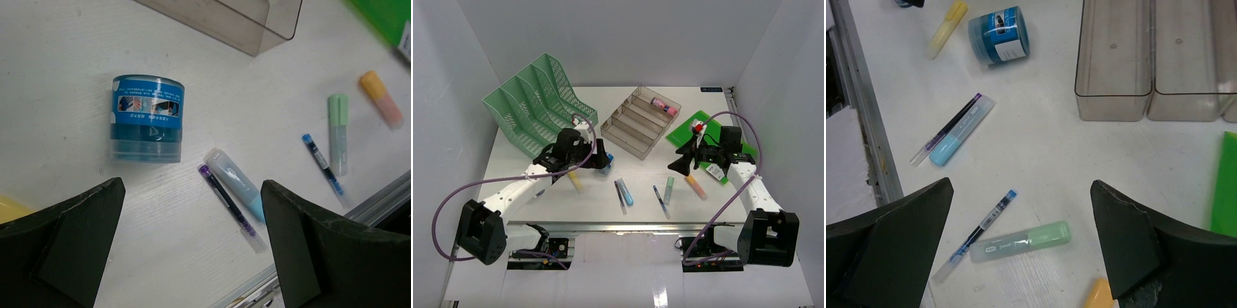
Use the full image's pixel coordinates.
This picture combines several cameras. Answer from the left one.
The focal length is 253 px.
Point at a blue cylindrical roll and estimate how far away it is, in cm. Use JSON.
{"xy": [148, 119], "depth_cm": 20.1}
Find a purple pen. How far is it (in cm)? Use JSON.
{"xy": [225, 199], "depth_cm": 29.5}
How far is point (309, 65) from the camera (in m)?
0.344
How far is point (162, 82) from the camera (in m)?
0.203
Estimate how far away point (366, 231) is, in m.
0.073
